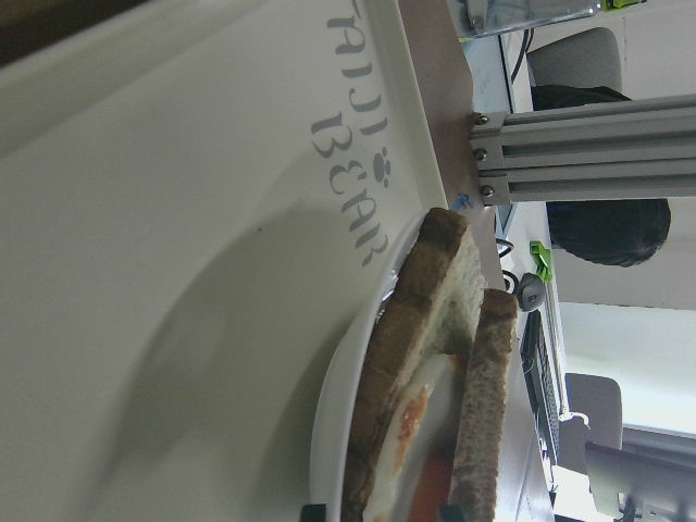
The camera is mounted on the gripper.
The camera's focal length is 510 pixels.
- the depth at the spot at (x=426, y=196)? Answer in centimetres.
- 30.4 centimetres.
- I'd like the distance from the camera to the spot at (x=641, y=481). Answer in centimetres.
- 90.4 centimetres.
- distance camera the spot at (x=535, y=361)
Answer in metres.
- 1.049 metres.
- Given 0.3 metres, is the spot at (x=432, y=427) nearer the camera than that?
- Yes.
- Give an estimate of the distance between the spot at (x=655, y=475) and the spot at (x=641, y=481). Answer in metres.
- 0.046 metres.
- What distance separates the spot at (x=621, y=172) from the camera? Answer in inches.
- 13.6 inches.
